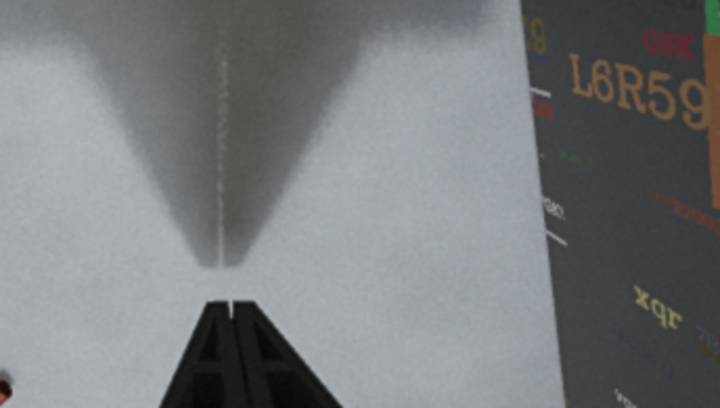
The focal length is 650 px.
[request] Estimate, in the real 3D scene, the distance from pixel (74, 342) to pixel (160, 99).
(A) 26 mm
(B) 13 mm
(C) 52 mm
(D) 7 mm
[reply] C
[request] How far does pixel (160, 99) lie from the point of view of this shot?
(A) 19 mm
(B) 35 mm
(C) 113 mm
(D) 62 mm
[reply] C
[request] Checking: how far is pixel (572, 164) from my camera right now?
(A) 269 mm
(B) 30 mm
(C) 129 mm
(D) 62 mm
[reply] C
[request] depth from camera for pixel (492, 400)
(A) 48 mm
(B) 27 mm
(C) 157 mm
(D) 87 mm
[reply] C
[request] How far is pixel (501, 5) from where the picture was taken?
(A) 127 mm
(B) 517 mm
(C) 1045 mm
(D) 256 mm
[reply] A
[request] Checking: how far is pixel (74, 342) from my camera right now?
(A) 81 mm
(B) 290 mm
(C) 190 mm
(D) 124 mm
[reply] D
